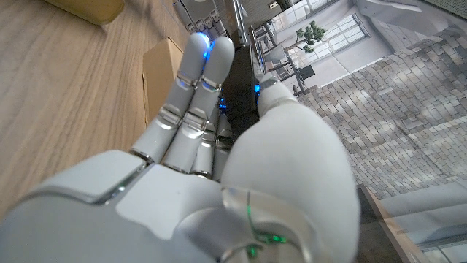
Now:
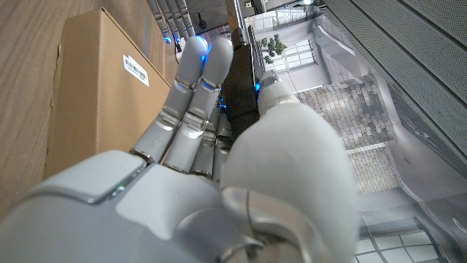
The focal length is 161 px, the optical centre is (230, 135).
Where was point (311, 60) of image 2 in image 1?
[360, 34]
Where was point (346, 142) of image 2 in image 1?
[435, 115]
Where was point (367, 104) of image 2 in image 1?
[457, 62]
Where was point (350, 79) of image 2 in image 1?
[422, 41]
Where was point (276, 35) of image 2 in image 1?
[311, 22]
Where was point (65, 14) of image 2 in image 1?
[142, 51]
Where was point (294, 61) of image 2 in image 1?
[339, 41]
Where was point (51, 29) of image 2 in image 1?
[136, 64]
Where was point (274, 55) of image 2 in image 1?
[314, 42]
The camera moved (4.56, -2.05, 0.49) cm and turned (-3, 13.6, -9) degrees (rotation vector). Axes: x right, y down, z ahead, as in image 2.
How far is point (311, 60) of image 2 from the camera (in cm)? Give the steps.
Match in image 1: (360, 34)
Lens distortion: small, but non-square pixels can throw off triangulation
Depth ≈ 77.8 cm
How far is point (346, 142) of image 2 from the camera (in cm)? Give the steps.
Match in image 1: (435, 115)
Lens distortion: small
Corrected for the turn = (435, 115) rotated by (3, -13.6, 9) degrees = (358, 135)
Disparity in x = 358 − 346 = 12 px
Pixels from centre = 358 − 230 = 128 px
Depth = (focal length × move right − pixels from centre × move ahead) / disparity = (161 × 4.56 − 128 × 0.49) / 12 = (734.16 − 62.72) / 12 = 671.44 / 12 = 56.0 cm
